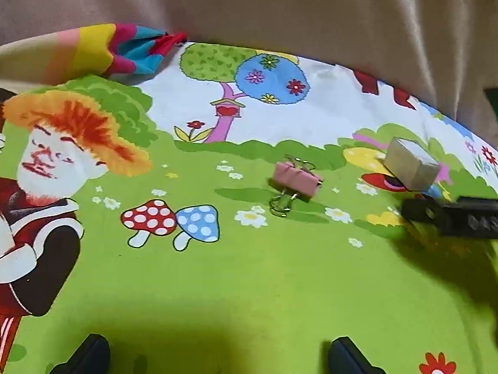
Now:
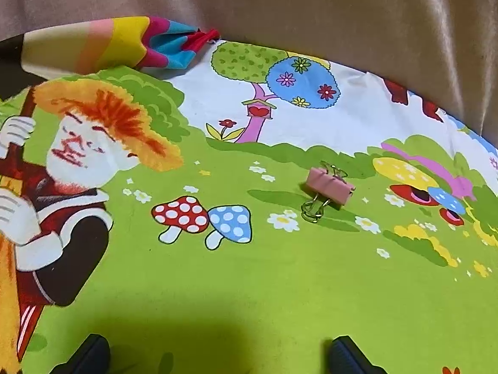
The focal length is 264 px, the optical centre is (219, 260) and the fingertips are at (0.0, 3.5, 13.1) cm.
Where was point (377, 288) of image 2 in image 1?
[350, 279]
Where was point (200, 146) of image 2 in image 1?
[168, 149]
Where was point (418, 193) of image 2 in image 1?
[391, 180]
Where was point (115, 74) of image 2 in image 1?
[83, 83]
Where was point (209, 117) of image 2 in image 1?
[178, 119]
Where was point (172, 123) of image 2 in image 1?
[140, 128]
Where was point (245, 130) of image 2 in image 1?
[214, 130]
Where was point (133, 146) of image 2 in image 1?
[102, 154]
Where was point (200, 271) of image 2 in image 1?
[169, 273]
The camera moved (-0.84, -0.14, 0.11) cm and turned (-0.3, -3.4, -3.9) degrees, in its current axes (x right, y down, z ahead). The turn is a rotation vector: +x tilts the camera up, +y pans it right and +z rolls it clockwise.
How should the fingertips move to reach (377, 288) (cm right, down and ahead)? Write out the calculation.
In image 1: (350, 279)
Lens distortion: too large to triangulate
Depth ≈ 13.0 cm
Right of the camera ≈ 9.0 cm
Down from the camera ≈ 1.6 cm
From the fingertips = (right, down, depth) - fingertips = (9.0, 1.6, 13.0) - (0.0, 3.5, 13.1) = (9.0, -1.9, -0.1) cm
Between the fingers? no
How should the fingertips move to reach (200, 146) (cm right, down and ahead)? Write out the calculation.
In image 1: (168, 149)
Lens distortion: small
Without the rotation = (168, 149) rotated by (0.3, 3.4, 3.9) degrees = (192, 146)
Disparity in x = 192 - 200 = -8 px, too small to triangulate
Depth ≈ 21.3 cm
Right of the camera ≈ -1.6 cm
Down from the camera ≈ -9.9 cm
From the fingertips = (right, down, depth) - fingertips = (-1.6, -9.9, 21.3) - (0.0, 3.5, 13.1) = (-1.6, -13.4, 8.2) cm
Between the fingers? no
